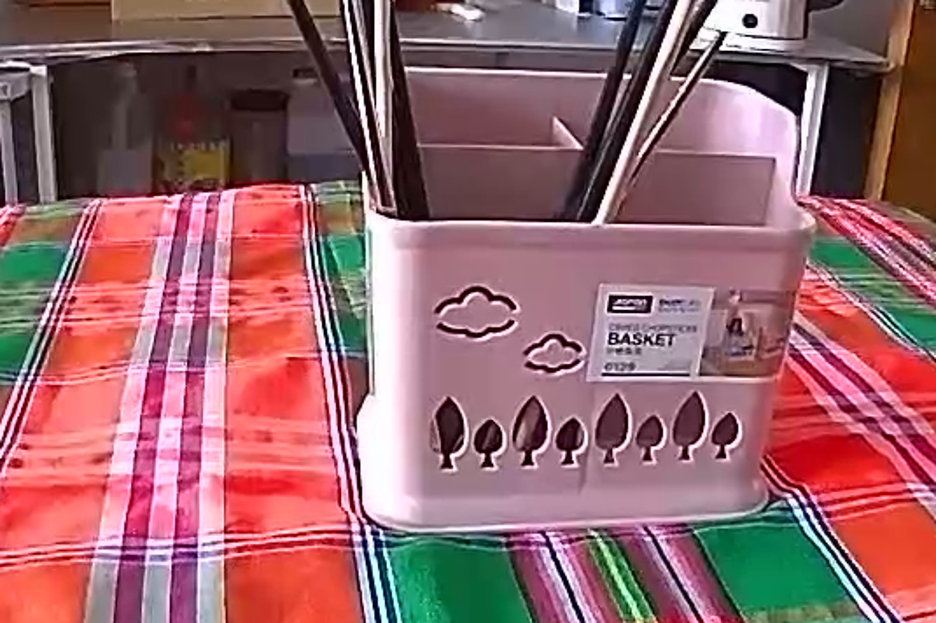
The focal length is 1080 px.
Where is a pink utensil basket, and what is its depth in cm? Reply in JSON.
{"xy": [555, 371], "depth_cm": 35.3}
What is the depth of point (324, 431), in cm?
41.7
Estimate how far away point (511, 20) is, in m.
1.434
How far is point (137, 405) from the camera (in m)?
0.419
